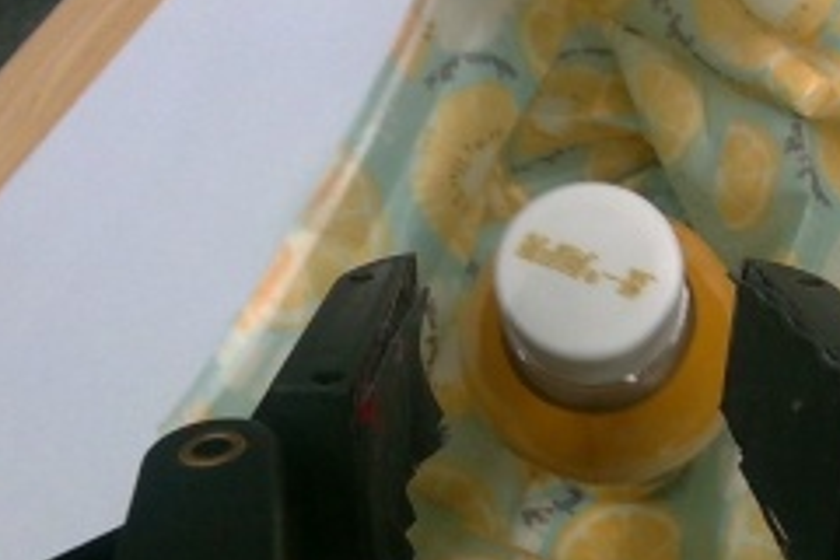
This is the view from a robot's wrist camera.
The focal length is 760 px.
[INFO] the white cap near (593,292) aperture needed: 2.8 cm
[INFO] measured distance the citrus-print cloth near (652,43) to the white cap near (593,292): 14.2 cm
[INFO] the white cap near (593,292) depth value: 11.6 cm
